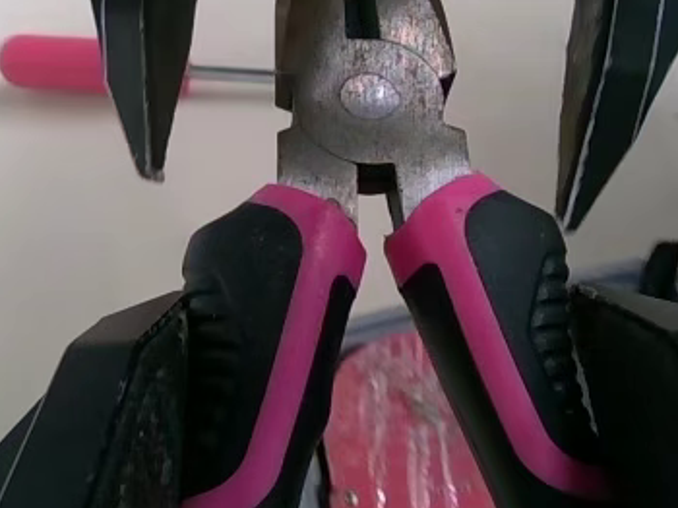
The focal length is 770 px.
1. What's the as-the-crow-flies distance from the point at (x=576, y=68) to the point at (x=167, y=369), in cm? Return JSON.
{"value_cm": 8.9}
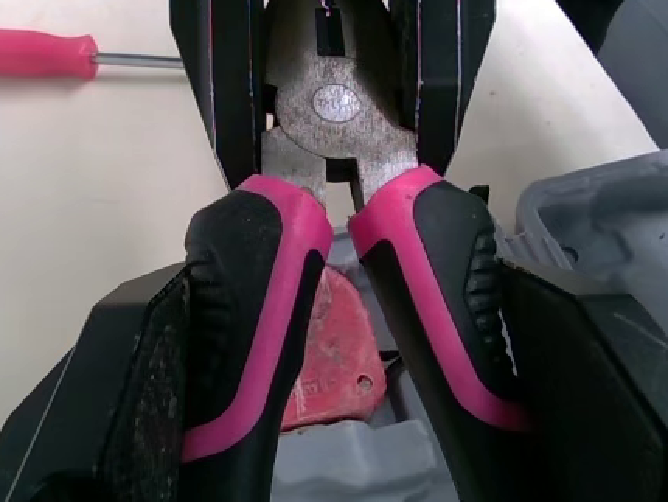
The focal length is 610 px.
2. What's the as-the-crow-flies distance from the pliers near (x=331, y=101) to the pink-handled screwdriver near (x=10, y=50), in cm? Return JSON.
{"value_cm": 25.4}
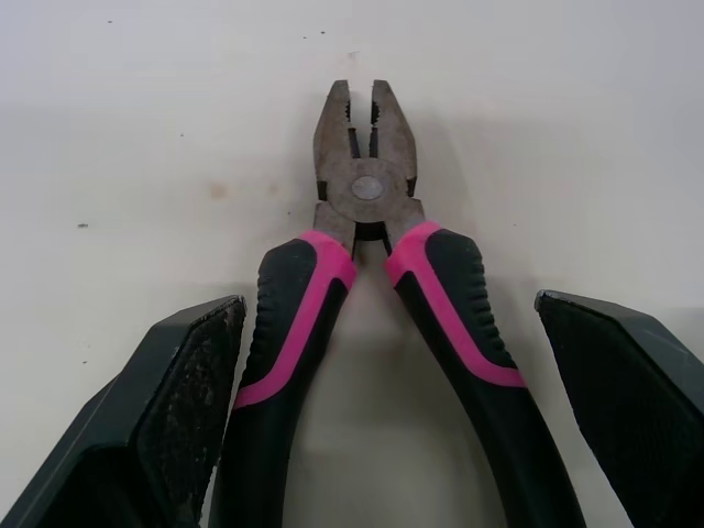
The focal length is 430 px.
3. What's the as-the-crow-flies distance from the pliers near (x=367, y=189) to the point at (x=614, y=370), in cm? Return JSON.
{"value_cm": 6.8}
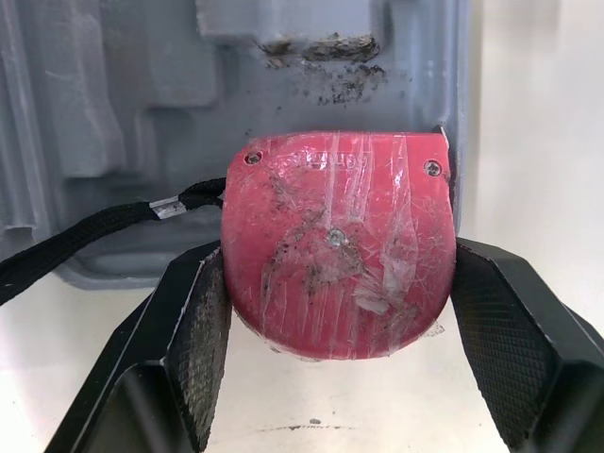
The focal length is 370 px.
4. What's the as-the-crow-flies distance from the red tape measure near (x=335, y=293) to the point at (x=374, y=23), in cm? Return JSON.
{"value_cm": 7.5}
